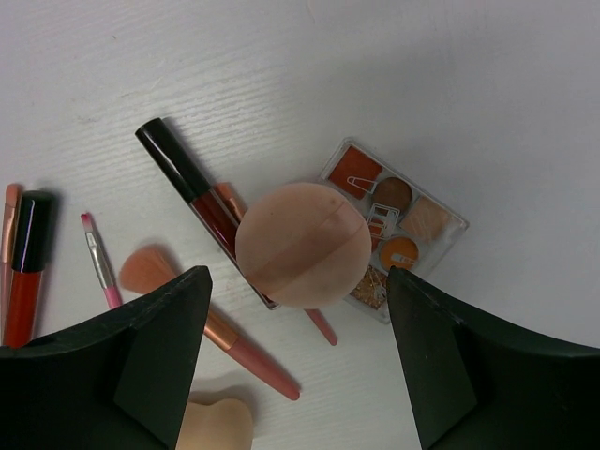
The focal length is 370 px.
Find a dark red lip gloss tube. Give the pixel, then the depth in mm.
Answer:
[188, 183], 164 mm

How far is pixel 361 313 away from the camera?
0.193 m

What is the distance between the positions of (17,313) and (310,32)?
0.194 metres

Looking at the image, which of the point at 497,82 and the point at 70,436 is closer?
the point at 70,436

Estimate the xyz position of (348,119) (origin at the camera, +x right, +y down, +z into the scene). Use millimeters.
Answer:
(23, -47, 166)

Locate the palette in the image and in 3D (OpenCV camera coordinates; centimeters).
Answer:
[416, 226], at (5.6, 0.1, 17.4)

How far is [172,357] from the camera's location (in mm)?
106

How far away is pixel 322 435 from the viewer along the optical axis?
21.5 cm

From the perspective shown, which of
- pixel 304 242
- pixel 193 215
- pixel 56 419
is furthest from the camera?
pixel 193 215

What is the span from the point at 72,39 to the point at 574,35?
0.705 ft

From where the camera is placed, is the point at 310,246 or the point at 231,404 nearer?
the point at 310,246

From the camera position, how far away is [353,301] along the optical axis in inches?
7.49

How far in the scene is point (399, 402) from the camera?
20.8cm

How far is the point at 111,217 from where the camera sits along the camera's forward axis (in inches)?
7.02

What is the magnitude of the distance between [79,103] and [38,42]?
0.028 meters

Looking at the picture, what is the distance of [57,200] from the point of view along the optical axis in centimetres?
17.6

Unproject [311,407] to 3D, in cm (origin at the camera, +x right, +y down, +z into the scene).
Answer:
(0.9, 10.5, 20.9)

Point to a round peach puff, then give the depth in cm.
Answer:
[302, 245], 15.8 cm

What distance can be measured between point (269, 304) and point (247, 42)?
0.394ft

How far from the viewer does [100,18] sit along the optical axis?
0.154 m
